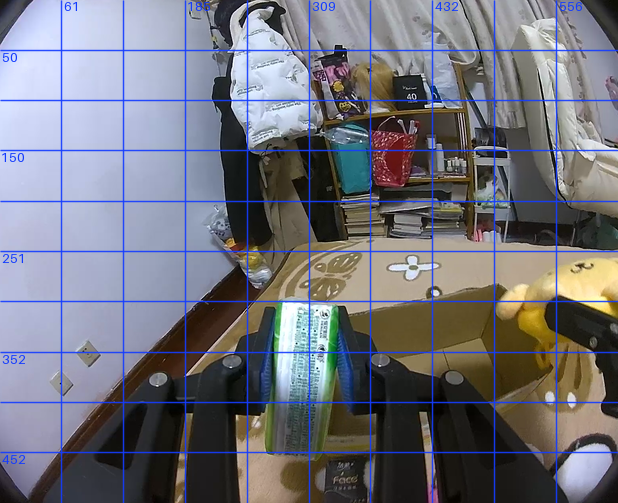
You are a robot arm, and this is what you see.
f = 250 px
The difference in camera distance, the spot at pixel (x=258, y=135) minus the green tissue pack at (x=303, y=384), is 0.71 m.
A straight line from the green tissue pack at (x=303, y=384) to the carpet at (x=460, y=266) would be 0.50 m long.
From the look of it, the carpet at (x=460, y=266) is 0.46 m from the camera.
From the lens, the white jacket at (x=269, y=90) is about 0.77 m away.
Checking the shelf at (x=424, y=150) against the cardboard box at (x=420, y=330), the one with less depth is the cardboard box.
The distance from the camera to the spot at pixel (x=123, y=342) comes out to 0.79 m.
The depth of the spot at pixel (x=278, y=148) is 1.06 m.
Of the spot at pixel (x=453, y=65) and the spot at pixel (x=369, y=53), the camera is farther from the spot at pixel (x=369, y=53).
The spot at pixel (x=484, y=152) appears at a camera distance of 0.85 m.
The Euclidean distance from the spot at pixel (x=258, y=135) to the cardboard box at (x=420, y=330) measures 0.80 m.
